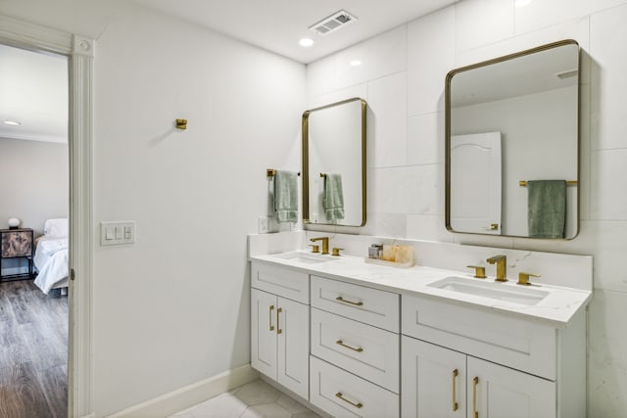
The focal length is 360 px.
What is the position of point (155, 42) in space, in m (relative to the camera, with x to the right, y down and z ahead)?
(-0.90, -0.95, 2.08)

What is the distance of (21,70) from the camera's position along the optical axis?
10.0 feet

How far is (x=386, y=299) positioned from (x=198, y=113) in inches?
61.6

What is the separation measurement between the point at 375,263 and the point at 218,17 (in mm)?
1760

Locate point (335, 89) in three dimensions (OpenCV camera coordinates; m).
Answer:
(0.16, -0.88, 2.67)

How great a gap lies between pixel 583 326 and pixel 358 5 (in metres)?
1.94

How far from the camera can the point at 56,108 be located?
4227 millimetres

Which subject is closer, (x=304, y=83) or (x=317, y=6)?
(x=317, y=6)

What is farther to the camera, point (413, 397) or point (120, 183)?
point (120, 183)

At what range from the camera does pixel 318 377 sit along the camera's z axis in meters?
2.04

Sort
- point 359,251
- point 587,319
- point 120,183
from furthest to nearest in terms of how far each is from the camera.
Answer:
1. point 359,251
2. point 120,183
3. point 587,319

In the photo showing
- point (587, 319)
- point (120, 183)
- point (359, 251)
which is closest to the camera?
point (587, 319)

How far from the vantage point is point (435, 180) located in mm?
2123

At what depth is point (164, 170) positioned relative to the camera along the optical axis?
212cm

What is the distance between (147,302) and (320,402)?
112 cm

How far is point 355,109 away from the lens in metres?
2.53

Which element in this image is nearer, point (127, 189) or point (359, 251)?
point (127, 189)

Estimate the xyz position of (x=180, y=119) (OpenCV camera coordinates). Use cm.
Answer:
(-79, -53, 215)

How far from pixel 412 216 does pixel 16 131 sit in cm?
663

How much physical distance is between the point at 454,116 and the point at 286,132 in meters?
1.24

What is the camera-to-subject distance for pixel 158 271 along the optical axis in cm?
210

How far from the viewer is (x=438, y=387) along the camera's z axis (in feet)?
5.01

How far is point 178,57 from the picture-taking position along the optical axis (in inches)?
85.6
